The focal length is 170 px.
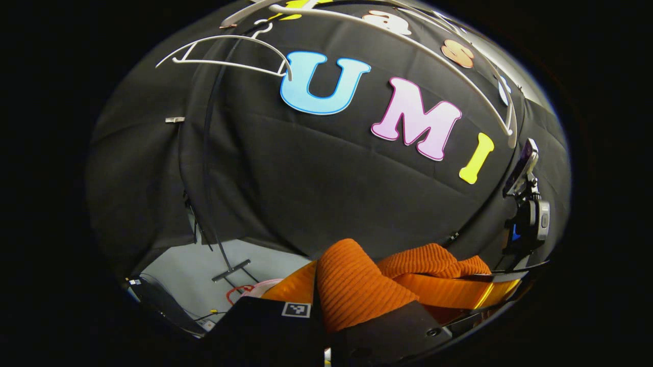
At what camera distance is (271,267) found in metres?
0.951

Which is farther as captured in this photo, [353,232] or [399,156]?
[353,232]

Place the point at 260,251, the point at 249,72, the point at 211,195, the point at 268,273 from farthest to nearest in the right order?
1. the point at 260,251
2. the point at 268,273
3. the point at 211,195
4. the point at 249,72

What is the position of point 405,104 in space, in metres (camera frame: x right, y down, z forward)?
(0.274, -0.320, 0.449)

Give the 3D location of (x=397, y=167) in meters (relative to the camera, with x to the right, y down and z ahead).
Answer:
(0.269, -0.078, 0.565)

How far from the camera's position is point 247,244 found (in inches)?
41.23

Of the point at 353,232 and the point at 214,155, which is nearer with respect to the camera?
the point at 214,155

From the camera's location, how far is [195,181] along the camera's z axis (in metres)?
0.651

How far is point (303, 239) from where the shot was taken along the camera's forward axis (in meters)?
0.842

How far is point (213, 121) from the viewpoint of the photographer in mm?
514

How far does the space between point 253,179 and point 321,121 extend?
0.399 meters

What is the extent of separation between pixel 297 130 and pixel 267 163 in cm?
19.6

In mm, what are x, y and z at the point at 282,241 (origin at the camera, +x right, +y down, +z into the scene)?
(-282, 410, 978)

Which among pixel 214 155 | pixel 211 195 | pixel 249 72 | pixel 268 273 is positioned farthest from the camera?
pixel 268 273

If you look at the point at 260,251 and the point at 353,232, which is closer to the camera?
the point at 353,232

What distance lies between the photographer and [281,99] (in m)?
0.477

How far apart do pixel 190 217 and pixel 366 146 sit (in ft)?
3.721

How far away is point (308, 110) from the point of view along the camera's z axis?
49.0 cm

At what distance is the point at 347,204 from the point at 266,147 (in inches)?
16.49

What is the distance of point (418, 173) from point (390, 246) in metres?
0.481

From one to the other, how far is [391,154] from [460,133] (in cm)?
32.5

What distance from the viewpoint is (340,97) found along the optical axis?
463 mm

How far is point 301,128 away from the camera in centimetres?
52.7
